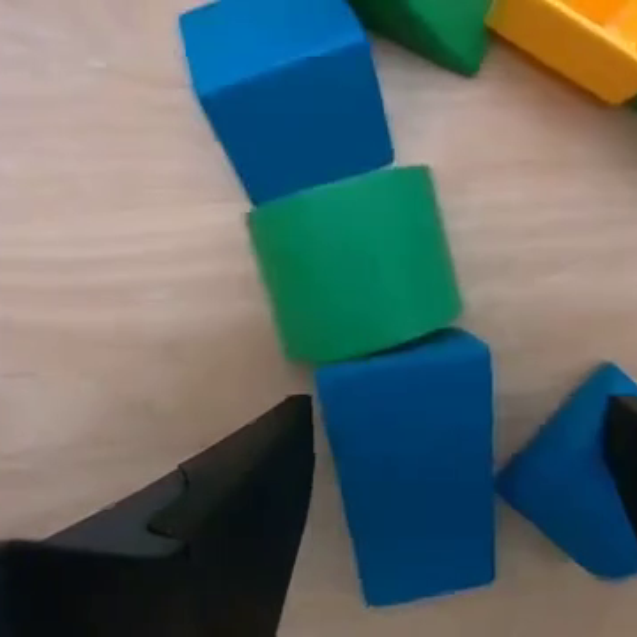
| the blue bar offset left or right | left 1 centimeter |
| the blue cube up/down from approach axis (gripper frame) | up 6 centimeters |
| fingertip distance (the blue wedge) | 3 centimeters |
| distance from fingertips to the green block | 4 centimeters |
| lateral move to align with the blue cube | left 3 centimeters |
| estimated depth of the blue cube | 10 centimeters |
